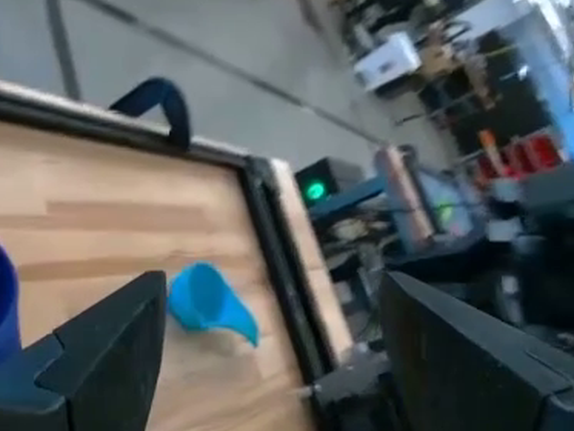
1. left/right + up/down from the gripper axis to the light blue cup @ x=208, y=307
37mm to the left, 213mm down
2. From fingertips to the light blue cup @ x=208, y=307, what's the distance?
~410mm
